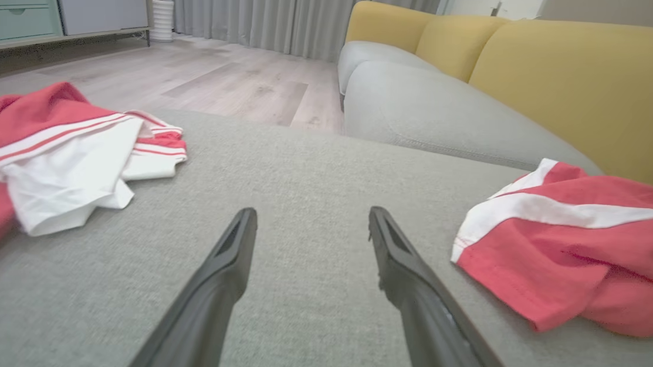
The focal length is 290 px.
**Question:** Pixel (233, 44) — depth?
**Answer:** Around 3369 mm.

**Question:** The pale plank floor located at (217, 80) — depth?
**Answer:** Around 1930 mm.

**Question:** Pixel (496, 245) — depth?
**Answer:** Around 211 mm.

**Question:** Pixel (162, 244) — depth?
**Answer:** Around 188 mm.

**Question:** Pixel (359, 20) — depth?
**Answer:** Around 2599 mm.

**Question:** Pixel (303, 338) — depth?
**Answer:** Around 155 mm.

